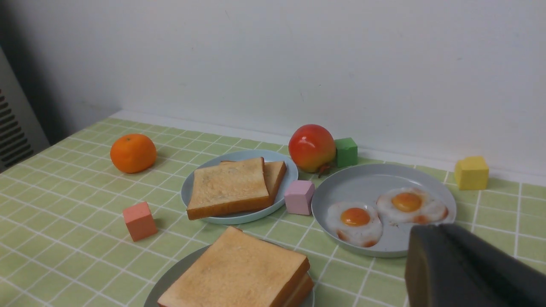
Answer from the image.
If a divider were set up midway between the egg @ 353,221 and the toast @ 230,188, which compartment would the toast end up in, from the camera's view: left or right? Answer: left
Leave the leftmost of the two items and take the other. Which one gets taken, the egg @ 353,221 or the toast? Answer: the egg
